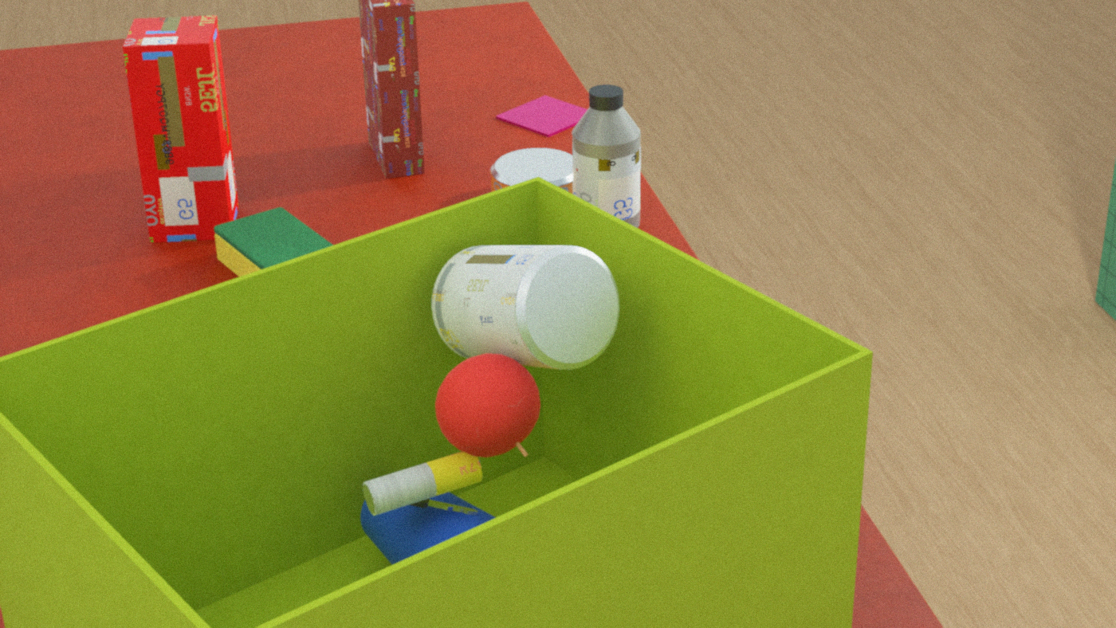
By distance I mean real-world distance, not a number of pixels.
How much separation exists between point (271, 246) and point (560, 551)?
0.709m

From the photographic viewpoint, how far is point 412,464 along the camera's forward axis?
47.68 inches

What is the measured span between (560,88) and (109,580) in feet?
3.728

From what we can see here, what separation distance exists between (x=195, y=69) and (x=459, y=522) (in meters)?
0.601

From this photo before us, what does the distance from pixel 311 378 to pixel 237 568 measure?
0.133 metres

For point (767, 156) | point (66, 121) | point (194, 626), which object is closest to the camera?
point (194, 626)

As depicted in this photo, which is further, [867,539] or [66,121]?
[66,121]

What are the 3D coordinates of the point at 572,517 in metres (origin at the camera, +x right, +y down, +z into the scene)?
(0.007, 0.099, 0.878)

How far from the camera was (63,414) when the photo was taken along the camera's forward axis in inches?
40.39

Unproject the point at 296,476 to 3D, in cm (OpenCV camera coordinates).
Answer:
(-16.7, 10.4, 115.1)

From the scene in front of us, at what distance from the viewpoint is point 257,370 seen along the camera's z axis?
1.100m

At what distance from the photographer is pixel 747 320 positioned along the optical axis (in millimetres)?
1054

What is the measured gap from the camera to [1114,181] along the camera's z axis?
9.412 feet

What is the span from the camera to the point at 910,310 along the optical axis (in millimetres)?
2969

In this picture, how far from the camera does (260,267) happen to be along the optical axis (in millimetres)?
1499

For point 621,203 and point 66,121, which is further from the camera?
point 66,121

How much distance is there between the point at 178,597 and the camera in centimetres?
80.2
